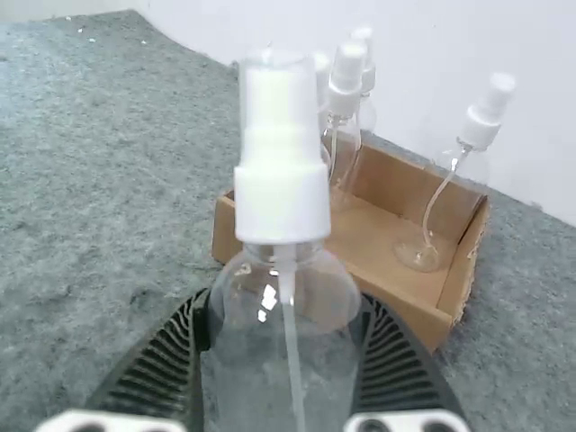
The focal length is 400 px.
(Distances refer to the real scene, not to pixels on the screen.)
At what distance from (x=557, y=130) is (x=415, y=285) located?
0.835 ft

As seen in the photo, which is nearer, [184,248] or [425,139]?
[184,248]

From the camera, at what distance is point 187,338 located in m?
0.10

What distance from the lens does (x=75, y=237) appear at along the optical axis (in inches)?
11.51

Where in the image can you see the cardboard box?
(230,234)

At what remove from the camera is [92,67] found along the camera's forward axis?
48.6cm

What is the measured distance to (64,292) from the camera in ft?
0.85

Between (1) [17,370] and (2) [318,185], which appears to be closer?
(2) [318,185]

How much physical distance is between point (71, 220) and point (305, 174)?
266 mm

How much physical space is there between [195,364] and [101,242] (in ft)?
0.75

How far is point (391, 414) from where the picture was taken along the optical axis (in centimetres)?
8.0

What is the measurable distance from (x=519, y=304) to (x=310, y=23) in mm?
412

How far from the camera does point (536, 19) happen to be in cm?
39.9

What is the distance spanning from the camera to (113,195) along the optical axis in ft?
1.08

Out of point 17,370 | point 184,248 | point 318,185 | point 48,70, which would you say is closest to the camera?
point 318,185

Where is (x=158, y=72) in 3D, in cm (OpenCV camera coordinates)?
(-17.2, -18.1, 51.0)

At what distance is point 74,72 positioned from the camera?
1.547ft

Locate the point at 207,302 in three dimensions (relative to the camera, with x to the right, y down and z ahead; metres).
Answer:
(-0.026, 0.025, 0.119)

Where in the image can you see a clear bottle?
[278, 306]
